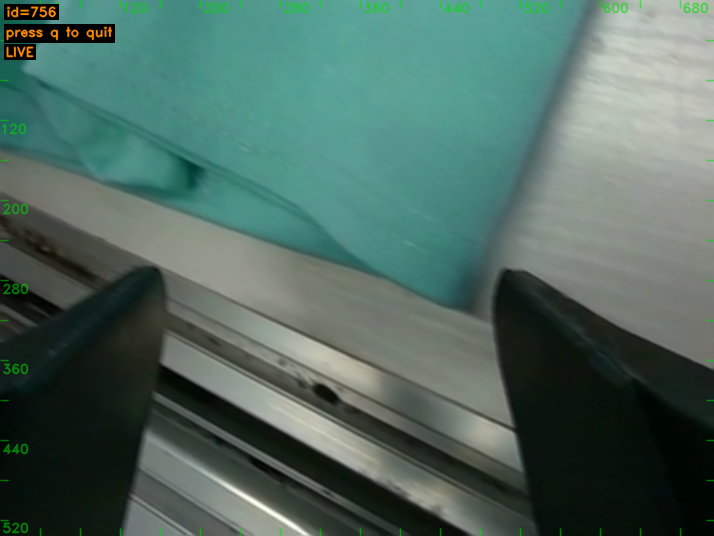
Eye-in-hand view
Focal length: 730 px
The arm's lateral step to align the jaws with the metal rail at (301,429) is 0.4 cm left.
